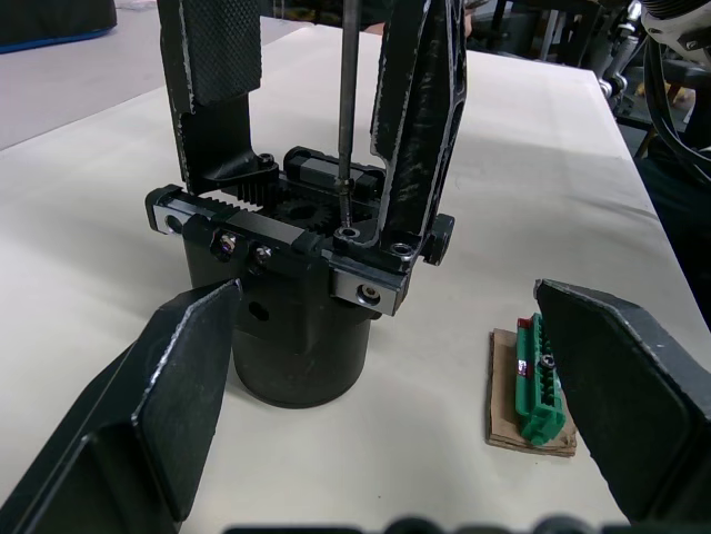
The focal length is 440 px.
Q: What's the depth of pixel 641,379 in this frame? Answer in cm. No need to be exact.
A: 7
Q: What's the depth of pixel 531,91 in this frame? Answer in cm. No need to be exact.
A: 44
Q: What's the depth of pixel 494,436 in this frame? Answer in cm. No need to be exact.
A: 13
Q: What's the depth of pixel 667,365 in this frame? Answer in cm. No need to be exact.
A: 6
Q: What's the depth of pixel 223,49 in this frame? Answer in cm. No need to be exact.
A: 11
